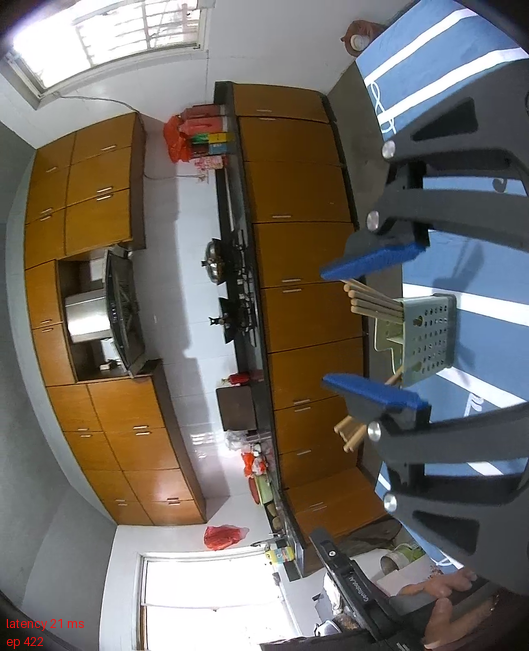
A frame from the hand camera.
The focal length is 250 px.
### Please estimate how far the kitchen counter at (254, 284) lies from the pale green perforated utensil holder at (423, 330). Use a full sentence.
As the crow flies, the kitchen counter at (254, 284) to the pale green perforated utensil holder at (423, 330) is 1.14 metres.

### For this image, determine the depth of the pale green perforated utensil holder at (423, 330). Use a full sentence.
The distance between the camera and the pale green perforated utensil holder at (423, 330) comes out to 0.31 metres.

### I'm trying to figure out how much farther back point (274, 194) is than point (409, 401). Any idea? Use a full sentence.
The depth offset of point (274, 194) relative to point (409, 401) is 1.25 metres.

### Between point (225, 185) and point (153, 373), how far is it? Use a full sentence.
Between point (153, 373) and point (225, 185), the distance is 1.53 metres.

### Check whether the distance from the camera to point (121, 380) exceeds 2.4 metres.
no

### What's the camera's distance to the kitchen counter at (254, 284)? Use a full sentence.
From the lens, the kitchen counter at (254, 284) is about 1.39 metres away.

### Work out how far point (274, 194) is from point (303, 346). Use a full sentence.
As the crow flies, point (274, 194) to point (303, 346) is 0.94 metres.

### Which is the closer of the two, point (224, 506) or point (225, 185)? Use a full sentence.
From the camera's viewpoint, the closer of point (224, 506) and point (225, 185) is point (225, 185).

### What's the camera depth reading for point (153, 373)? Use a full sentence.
Point (153, 373) sits 1.61 metres from the camera.

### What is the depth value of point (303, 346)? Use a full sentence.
The camera sees point (303, 346) at a depth of 1.51 metres.

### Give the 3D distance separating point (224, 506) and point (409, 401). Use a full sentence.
The Euclidean distance from point (224, 506) to point (409, 401) measures 2.76 metres.

